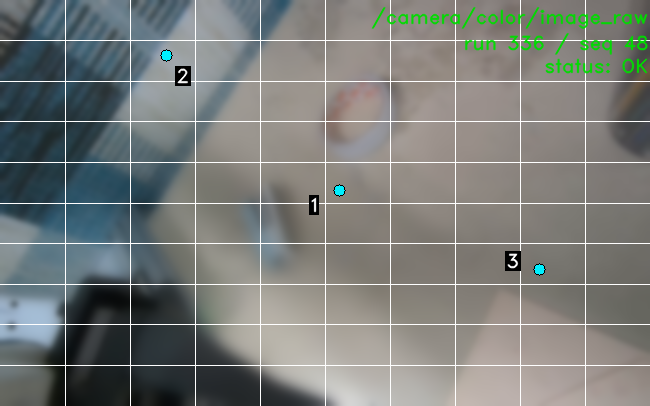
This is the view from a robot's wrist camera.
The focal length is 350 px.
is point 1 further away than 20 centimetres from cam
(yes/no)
Yes.
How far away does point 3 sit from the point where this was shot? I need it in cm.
Around 27.8 centimetres.
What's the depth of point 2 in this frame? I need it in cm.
Around 60.2 centimetres.
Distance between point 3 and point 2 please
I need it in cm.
Around 60.7 centimetres.
